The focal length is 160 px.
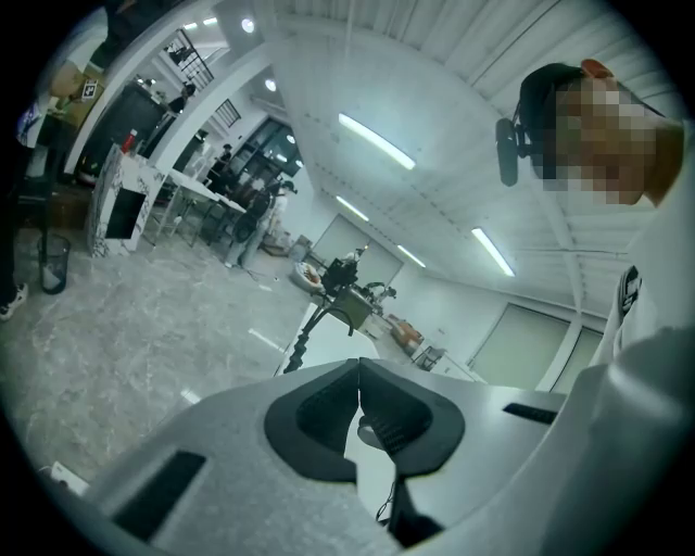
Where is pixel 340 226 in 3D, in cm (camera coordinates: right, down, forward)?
(-37.7, -169.4, 520.6)

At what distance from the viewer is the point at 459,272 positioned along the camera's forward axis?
427.6cm

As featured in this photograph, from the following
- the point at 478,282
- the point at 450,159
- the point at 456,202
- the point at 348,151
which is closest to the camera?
the point at 450,159

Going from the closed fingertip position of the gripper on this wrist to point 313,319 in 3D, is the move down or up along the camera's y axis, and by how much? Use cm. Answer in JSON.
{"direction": "down", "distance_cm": 19.6}

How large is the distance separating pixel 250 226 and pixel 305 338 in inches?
87.43

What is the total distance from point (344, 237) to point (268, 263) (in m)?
2.549

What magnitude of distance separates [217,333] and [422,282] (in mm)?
5722

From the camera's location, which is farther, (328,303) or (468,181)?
(328,303)

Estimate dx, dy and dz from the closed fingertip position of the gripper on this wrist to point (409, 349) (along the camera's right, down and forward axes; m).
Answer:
(1.618, 1.941, 4.173)

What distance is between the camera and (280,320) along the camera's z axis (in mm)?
1935

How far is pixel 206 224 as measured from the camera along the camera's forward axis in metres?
2.159

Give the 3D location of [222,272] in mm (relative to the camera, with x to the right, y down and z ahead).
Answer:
(-1752, -85, 1885)

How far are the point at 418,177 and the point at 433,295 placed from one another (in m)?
3.879

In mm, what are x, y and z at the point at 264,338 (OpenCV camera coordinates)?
(-863, 592, 1459)

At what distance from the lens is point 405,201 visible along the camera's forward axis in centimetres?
322.2

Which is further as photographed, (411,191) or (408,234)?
(408,234)

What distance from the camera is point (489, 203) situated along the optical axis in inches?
69.81

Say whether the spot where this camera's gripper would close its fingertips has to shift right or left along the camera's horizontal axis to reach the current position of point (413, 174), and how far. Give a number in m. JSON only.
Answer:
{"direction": "right", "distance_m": 0.991}

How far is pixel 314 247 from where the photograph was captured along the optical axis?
527.7 centimetres

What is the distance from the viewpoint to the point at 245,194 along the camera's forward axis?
18.305 ft

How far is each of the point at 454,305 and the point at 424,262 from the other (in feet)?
5.449

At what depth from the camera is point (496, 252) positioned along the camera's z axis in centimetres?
203.0

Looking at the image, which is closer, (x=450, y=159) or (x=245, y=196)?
(x=450, y=159)

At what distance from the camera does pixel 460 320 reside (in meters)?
3.841

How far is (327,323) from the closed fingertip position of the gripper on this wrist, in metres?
1.316

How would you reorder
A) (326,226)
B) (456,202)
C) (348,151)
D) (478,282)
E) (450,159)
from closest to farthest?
(450,159) < (456,202) < (348,151) < (478,282) < (326,226)

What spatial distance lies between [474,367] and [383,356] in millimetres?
2084
